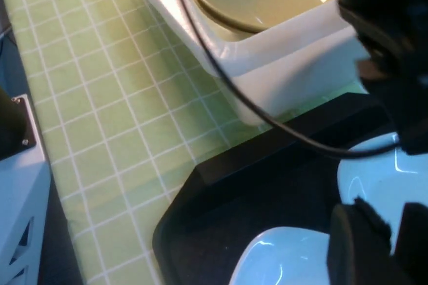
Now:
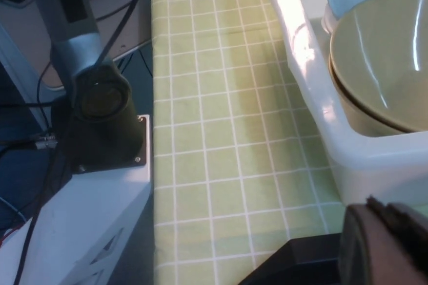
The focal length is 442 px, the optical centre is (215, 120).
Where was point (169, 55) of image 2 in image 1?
[31, 27]
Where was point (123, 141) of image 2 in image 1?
[1, 125]
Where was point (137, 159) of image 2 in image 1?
[25, 141]
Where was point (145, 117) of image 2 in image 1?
[22, 97]
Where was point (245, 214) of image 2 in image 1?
[150, 159]
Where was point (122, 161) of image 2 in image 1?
[9, 148]
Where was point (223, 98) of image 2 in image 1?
[100, 54]
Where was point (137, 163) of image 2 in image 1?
[27, 146]
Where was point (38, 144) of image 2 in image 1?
out of view
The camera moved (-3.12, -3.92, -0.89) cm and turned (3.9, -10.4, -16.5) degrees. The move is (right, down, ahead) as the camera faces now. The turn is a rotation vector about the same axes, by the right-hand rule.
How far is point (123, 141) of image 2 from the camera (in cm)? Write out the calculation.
Match in image 1: (1, 125)
Lens distortion: small
Corrected for the turn = (1, 125) rotated by (-3.9, 10.4, 16.5) degrees = (95, 108)
Disparity in y = 108 − 141 = -33 px
Pixels from centre = 108 − 120 = -12 px
Depth = (focal length × move down − pixels from centre × move ahead) ÷ disparity = (442 × (-3.92) − (-12) × (-0.89)) ÷ (-33) = (-1732.64 − 10.68) ÷ (-33) = -1743.32 ÷ (-33) = 52.8 cm
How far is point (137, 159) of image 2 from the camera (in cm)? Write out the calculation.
Match in image 1: (25, 141)
Lens distortion: small
Corrected for the turn = (25, 141) rotated by (-3.9, 10.4, 16.5) degrees = (110, 128)
Disparity in y = 128 − 159 = -31 px
Pixels from centre = 128 − 120 = 8 px
Depth = (focal length × move down − pixels from centre × move ahead) ÷ disparity = (442 × (-3.92) − 8 × (-0.89)) ÷ (-31) = (-1732.64 − (-7.12)) ÷ (-31) = -1725.52 ÷ (-31) = 55.7 cm
